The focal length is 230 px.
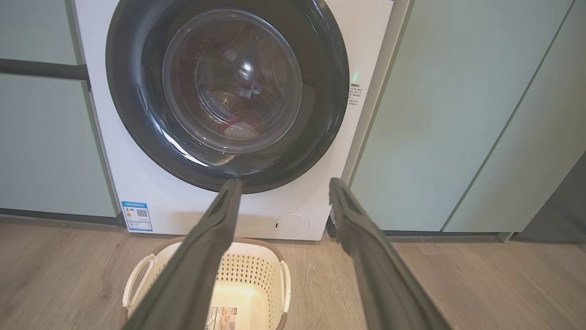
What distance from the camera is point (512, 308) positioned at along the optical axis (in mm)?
655

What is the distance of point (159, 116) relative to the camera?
50.2 cm

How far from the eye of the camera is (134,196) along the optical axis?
0.604 meters

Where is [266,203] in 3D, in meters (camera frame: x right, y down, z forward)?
(-0.075, 0.132, 0.652)

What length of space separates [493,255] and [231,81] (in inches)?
45.36

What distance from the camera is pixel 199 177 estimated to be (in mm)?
554

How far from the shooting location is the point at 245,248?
55.8 cm

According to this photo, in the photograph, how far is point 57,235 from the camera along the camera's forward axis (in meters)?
0.658

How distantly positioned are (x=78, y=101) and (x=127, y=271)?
449mm

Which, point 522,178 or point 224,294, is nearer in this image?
point 224,294

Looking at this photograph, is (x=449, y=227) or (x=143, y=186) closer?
(x=143, y=186)

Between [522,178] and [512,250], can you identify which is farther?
[512,250]

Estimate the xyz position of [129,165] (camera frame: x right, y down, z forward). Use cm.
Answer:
(-40.7, 2.0, 55.7)

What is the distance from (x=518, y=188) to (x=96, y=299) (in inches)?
51.63

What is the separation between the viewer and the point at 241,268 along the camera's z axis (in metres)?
0.578

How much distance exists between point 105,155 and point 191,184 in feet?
0.705

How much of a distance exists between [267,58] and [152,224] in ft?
1.883

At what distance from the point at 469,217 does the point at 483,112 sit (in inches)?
16.46

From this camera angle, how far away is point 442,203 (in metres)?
0.743

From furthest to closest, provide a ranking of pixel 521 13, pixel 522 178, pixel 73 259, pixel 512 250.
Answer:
pixel 512 250, pixel 522 178, pixel 73 259, pixel 521 13

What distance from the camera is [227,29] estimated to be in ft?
1.471

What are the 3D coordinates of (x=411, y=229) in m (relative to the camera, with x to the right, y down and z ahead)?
(0.423, 0.254, 0.791)

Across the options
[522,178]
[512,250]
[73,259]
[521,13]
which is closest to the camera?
[521,13]
